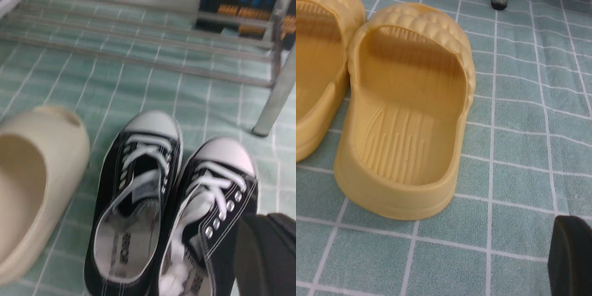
Q1. Work out which of the outer sneaker located at (x=213, y=185) and the spot at pixel (x=257, y=90) is closer to the camera.
A1. outer sneaker located at (x=213, y=185)

Q2. What's the depth to the sneakers located at (x=137, y=198) in centimetres?
A2. 39.2

Q3. How much more distant from the viewpoint is the spot at pixel (x=73, y=111) than the spot at pixel (x=151, y=155) in centimetres?
A3. 14.1

Q4. How far apart, point to point, are the sneakers located at (x=137, y=198) and the outer sneaker located at (x=213, y=185) in centimetres?
A4. 8.3

